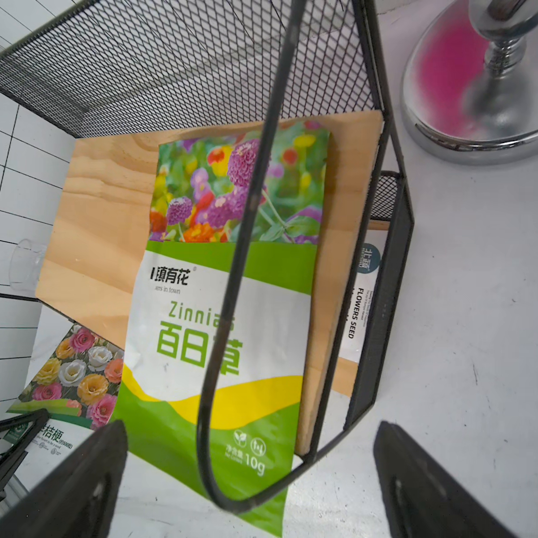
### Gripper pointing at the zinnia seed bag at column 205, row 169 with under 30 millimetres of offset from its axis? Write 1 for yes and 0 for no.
0

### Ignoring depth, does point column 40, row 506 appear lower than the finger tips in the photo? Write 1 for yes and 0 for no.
1

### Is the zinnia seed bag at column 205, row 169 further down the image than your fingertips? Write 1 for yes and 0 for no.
0

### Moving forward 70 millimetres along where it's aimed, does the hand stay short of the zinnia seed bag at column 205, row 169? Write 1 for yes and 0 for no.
1

